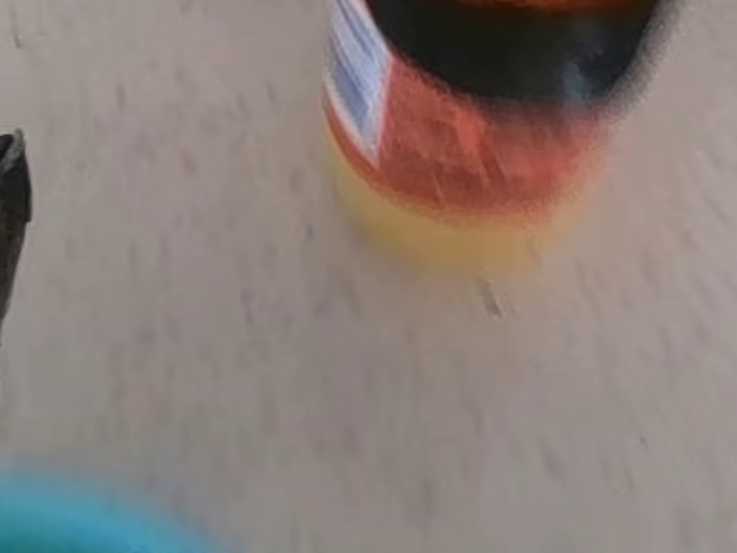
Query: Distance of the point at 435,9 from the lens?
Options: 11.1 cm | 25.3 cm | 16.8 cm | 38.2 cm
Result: 16.8 cm
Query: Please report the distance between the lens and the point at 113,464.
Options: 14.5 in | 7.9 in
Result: 7.9 in
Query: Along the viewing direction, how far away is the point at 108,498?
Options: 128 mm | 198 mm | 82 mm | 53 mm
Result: 198 mm
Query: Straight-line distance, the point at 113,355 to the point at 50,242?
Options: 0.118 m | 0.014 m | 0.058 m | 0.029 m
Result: 0.029 m
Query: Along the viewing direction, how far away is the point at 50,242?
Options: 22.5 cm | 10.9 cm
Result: 22.5 cm
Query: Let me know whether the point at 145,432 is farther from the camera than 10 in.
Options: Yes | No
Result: No
